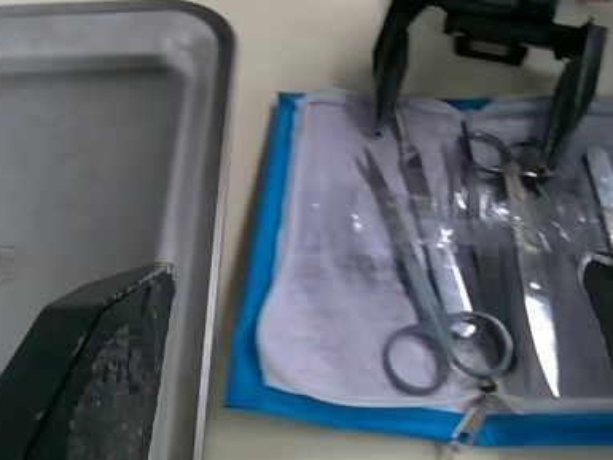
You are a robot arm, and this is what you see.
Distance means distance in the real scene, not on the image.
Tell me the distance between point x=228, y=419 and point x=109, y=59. 0.226 metres
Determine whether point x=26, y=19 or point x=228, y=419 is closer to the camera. point x=228, y=419
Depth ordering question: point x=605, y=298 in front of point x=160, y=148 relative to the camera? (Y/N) Y
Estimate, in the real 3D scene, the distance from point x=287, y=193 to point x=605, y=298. 0.192 metres
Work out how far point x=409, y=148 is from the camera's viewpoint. 0.289 metres
